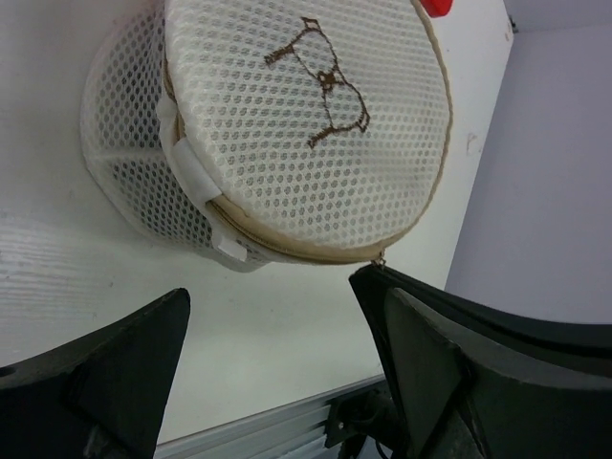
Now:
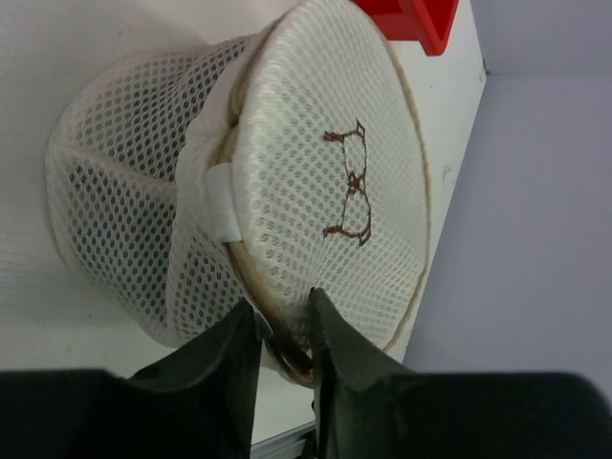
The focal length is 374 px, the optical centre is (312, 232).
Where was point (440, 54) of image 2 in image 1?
[445, 14]
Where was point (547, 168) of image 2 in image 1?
[583, 129]
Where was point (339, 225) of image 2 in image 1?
moved
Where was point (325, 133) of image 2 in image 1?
moved
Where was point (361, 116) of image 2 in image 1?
moved
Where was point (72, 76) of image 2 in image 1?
[73, 67]
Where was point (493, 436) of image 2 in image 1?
on the gripper
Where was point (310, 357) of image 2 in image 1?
moved
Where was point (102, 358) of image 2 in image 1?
hidden
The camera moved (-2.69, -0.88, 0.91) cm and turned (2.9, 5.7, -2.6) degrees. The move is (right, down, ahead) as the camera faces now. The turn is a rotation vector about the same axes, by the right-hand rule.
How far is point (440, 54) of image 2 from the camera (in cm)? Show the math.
Match in image 1: (445, 14)
Lens distortion: small
With the camera's turn undone = (445, 14) rotated by (-2.9, -5.7, 2.6) degrees = (410, 50)
Parallax in x = 410 - 440 = -30 px
Pixels from centre = 410 - 312 = 98 px
Depth = (focal length * move right - pixels from centre * move ahead) / parallax = (374 * (-2.69) - 98 * 0.91) / (-30) = (-1006.06 - 89.18) / (-30) = -1095.24 / (-30) = 36.5 cm
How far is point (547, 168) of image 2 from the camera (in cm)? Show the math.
Match in image 1: (583, 129)
Lens distortion: small
With the camera's turn undone = (583, 129) rotated by (-2.9, -5.7, 2.6) degrees = (531, 166)
Parallax in x = 531 - 547 = -16 px
Pixels from centre = 531 - 312 = 219 px
Depth = (focal length * move right - pixels from centre * move ahead) / parallax = (374 * (-2.69) - 219 * 0.91) / (-16) = (-1006.06 - 199.29) / (-16) = -1205.35 / (-16) = 75.3 cm
